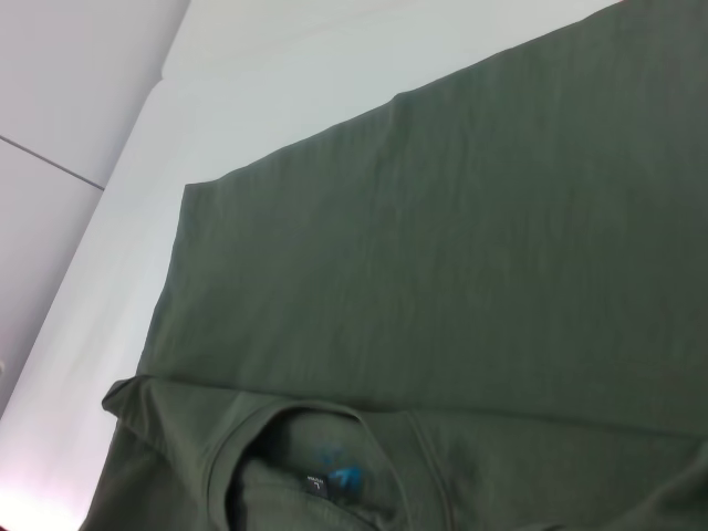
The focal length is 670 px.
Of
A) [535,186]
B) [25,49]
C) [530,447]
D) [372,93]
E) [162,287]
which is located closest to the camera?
[530,447]

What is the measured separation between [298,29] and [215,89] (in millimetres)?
140

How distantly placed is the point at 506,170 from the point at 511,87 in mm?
58

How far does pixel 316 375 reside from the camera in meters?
0.427

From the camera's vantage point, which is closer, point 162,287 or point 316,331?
point 316,331

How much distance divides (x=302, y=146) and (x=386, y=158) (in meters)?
0.110

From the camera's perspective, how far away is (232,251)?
1.817 feet

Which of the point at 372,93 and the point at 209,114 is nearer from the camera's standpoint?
the point at 372,93

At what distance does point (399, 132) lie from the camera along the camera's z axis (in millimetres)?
464

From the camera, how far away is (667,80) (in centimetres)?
32.9

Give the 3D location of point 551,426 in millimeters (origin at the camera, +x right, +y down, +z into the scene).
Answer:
(85, 71, 301)

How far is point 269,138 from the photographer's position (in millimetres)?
597

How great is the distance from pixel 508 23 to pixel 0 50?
0.626 m

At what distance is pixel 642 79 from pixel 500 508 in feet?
0.724

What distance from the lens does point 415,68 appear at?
481mm

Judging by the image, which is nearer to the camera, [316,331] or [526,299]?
[526,299]

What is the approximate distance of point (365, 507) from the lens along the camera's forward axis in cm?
35.8

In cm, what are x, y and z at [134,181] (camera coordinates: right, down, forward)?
(-26.8, -10.2, 79.7)

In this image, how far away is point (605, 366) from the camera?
11.58 inches

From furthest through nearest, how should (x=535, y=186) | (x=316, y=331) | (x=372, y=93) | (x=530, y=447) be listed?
(x=372, y=93) → (x=316, y=331) → (x=535, y=186) → (x=530, y=447)

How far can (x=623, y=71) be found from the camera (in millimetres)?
350

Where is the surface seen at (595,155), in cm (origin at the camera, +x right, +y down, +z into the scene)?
(11.9, -5.7, 34.1)

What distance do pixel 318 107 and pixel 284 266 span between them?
0.145 m
